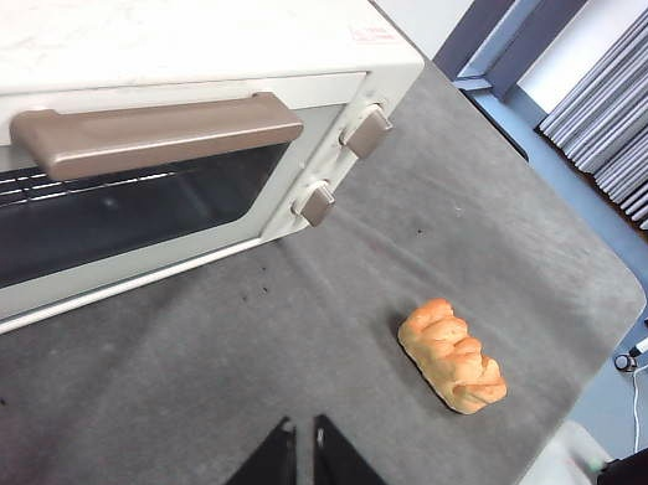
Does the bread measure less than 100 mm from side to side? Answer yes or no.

Yes

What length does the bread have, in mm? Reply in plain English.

It comes to about 103 mm.

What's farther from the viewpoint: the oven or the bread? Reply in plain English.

The bread is more distant.

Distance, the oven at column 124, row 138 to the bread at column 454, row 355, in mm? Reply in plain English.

350 mm or so.

